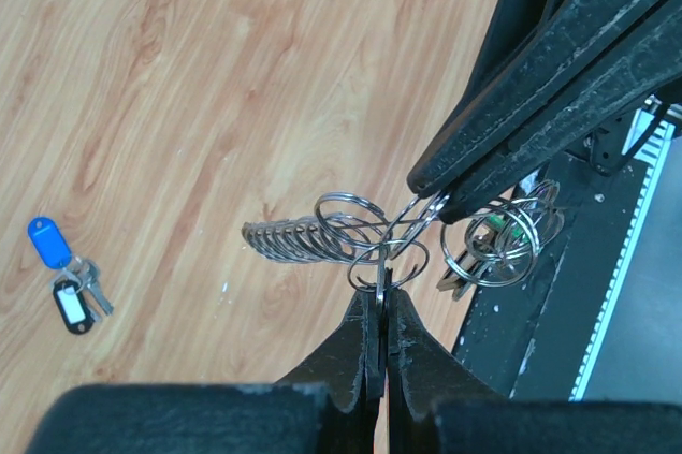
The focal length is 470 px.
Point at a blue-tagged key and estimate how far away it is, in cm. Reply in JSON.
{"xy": [45, 235], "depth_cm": 39.1}
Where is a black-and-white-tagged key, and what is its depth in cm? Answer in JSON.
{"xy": [80, 318], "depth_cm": 39.0}
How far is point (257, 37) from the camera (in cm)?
43.0
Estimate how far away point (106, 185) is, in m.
0.41
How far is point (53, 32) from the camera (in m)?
0.41
